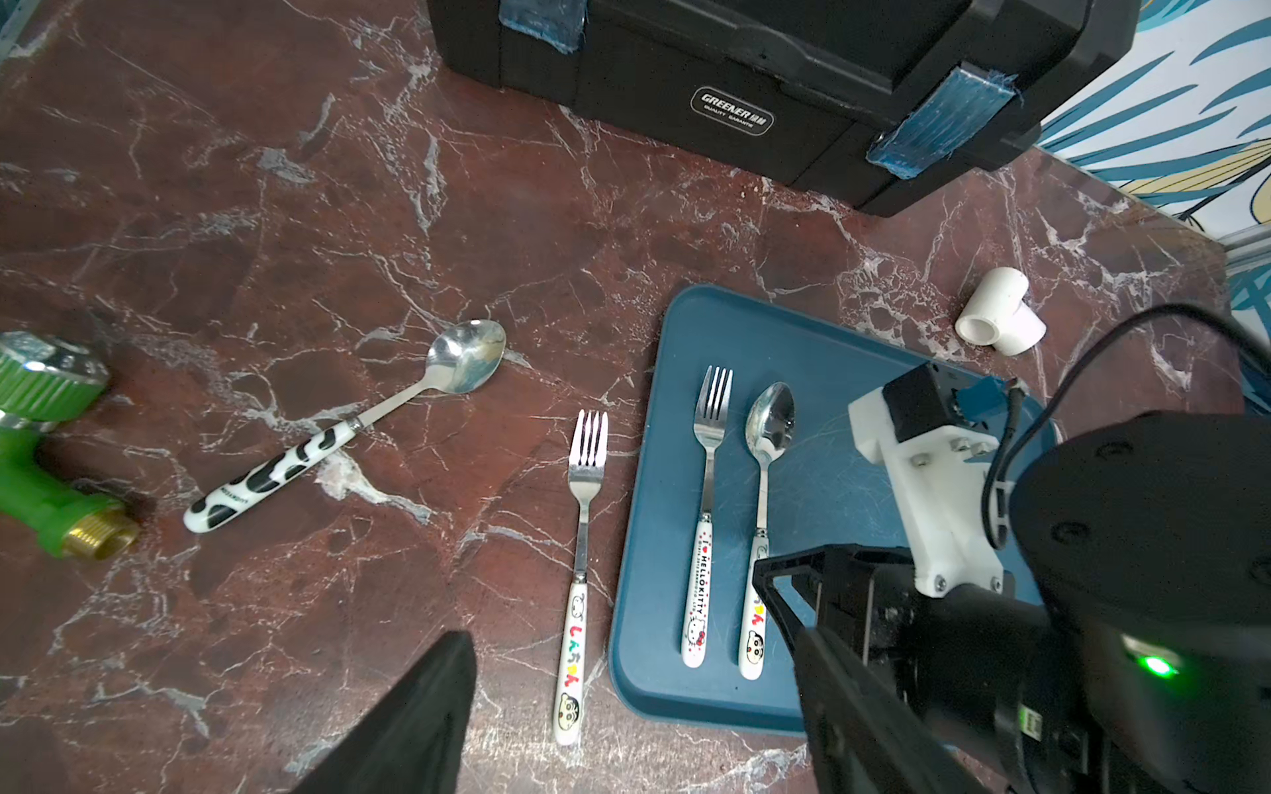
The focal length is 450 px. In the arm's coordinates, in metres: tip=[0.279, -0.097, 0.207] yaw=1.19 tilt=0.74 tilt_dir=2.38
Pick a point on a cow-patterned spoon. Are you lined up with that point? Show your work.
Cow-patterned spoon: pixel (465, 354)
Going straight down, the gripper lands at: (534, 549)
Offset right in the picture ≈ -0.046 m
Offset up in the picture ≈ 0.105 m
Picture right, in the arm's axes = (cos(yaw), sin(yaw)) = (cos(1.19), sin(1.19)) = (0.372, 0.928)
Picture up, in the arm's axes = (-sin(yaw), cos(yaw)) = (-0.928, 0.372)
Move = offset right * picture right + offset up * picture up = -0.046 * (0.372, 0.928) + 0.105 * (-0.928, 0.372) = (-0.115, -0.004) m
New position = tip + move = (0.279, -0.097) + (-0.115, -0.004) = (0.164, -0.101) m
Distance to move = sqrt((-0.115)^2 + (-0.004)^2) = 0.115 m
Lined up (within 0.02 m)? 0.115 >= 0.02, so no
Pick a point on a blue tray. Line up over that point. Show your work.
Blue tray: pixel (831, 503)
Going straight down, the gripper lands at: (534, 549)
Offset right in the picture ≈ 0.212 m
Offset up in the picture ≈ 0.025 m
Picture right, in the arm's axes = (cos(yaw), sin(yaw)) = (cos(1.19), sin(1.19)) = (0.372, 0.928)
Picture up, in the arm's axes = (-sin(yaw), cos(yaw)) = (-0.928, 0.372)
Move = offset right * picture right + offset up * picture up = 0.212 * (0.372, 0.928) + 0.025 * (-0.928, 0.372) = (0.056, 0.206) m
New position = tip + move = (0.279, -0.097) + (0.056, 0.206) = (0.335, 0.109) m
Distance to move = sqrt(0.056^2 + 0.206^2) = 0.213 m
Lined up already (within 0.02 m)? 0.213 >= 0.02, so no
